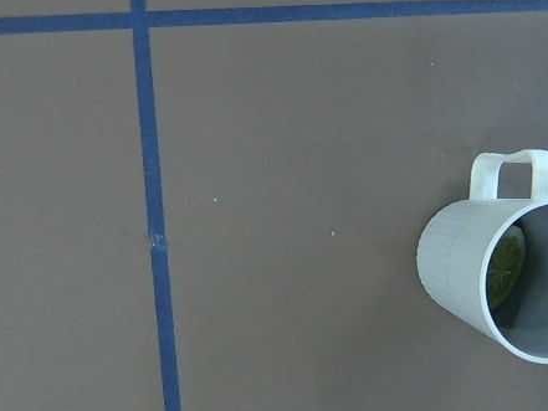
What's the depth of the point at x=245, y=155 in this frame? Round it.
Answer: 36 centimetres
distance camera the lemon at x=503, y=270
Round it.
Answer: 37 centimetres
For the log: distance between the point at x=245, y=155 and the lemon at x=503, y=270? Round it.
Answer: 18 centimetres
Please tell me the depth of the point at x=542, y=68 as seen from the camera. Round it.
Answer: 39 centimetres
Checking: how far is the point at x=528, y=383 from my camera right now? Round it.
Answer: 39 centimetres
